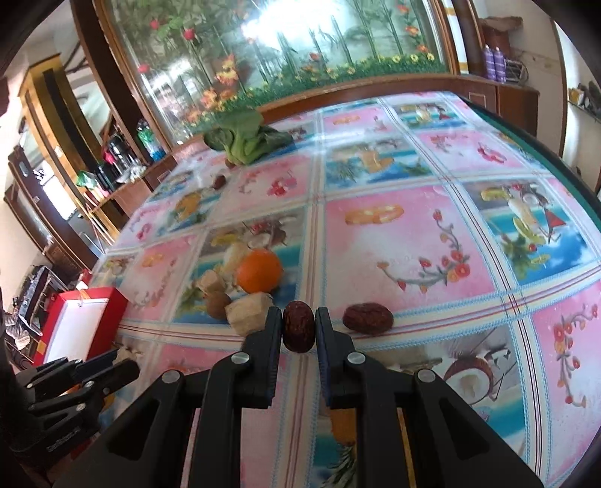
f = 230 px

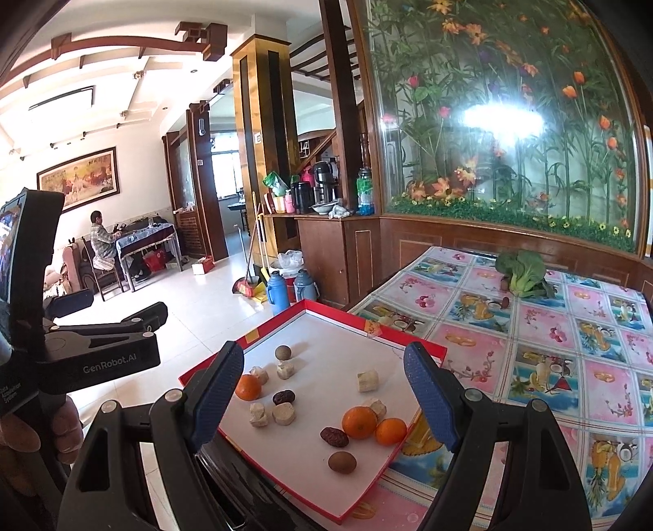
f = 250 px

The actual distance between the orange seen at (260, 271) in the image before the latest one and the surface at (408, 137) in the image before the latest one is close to 29.2 cm.
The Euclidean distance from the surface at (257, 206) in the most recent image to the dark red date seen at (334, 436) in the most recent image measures 213.8 cm.
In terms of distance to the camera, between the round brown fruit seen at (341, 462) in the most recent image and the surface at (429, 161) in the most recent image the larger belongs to the surface at (429, 161) in the most recent image.
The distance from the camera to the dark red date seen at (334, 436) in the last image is 21.3 cm.
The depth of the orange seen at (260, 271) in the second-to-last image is 15.9 cm.
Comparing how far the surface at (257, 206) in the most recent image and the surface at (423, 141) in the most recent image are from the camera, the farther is the surface at (257, 206) in the most recent image.
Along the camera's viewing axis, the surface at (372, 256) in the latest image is 166.5 cm out.
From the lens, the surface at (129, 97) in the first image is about 100.2 cm away.
